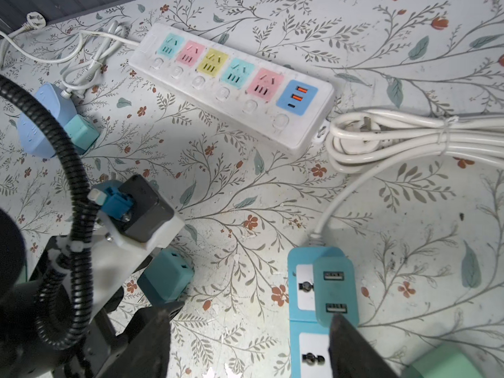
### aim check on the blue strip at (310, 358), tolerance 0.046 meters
Nope

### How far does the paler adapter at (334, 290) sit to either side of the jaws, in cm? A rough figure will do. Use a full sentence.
The side offset from the fingertips to the paler adapter at (334, 290) works out to 7 centimeters right.

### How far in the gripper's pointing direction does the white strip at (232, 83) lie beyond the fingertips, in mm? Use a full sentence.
Only counting the approach direction, the white strip at (232, 83) is forward of the fingertip plane by 243 millimeters.

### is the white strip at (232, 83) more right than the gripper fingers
Nope

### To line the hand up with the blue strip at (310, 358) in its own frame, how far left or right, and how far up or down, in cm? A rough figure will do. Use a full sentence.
The sideways and vertical offset from the gripper's axis to the blue strip at (310, 358) is 5 centimeters right and 10 centimeters down.

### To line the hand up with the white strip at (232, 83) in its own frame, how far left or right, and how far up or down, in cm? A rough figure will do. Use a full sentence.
To line the gripper up with the white strip at (232, 83) in its own frame, it should move 2 centimeters left and 7 centimeters up.

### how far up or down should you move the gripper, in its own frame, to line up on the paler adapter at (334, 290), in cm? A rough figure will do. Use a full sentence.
The TCP, moving up or down in the end effector's frame to center on the paler adapter at (334, 290), needs to go 5 centimeters down.

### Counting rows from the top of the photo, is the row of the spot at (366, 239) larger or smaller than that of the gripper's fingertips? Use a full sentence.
The row number is smaller for the spot at (366, 239).

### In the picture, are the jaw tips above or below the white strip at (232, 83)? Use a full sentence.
The jaw tips appear below the white strip at (232, 83) in the picture.

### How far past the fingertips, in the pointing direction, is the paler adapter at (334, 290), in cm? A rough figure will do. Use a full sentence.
Depth-wise, along the approach, the paler adapter at (334, 290) lies in front of the fingers by 6 centimeters.

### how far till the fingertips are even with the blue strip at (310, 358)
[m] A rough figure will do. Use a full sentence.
The gripper's remaining advance to be level with the blue strip at (310, 358) is 0.05 meters.

